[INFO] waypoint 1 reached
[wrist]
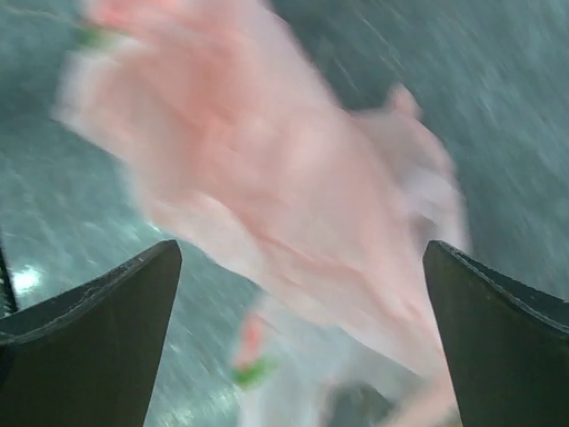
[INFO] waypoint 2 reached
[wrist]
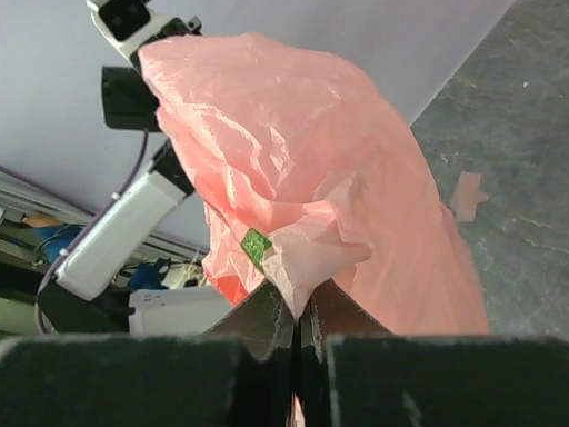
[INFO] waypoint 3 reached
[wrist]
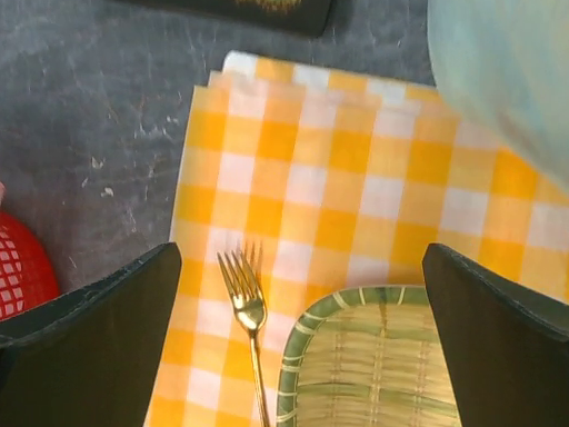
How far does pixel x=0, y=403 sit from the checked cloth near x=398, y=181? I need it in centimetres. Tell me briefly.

Roughly 23.9 cm in a straight line.

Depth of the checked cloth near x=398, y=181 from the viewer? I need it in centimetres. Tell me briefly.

That's 27.1 cm.

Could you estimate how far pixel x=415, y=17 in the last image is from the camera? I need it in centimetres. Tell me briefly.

Somewhere near 26.9 cm.

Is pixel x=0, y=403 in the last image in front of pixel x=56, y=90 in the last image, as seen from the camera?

yes

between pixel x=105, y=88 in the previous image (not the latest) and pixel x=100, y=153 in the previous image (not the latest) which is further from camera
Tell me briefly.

pixel x=100, y=153 in the previous image (not the latest)

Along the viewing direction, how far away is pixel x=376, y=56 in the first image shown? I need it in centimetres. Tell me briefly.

It's about 35.0 cm away.

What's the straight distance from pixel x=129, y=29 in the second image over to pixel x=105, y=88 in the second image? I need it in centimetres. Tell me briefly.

roughly 8.8 cm

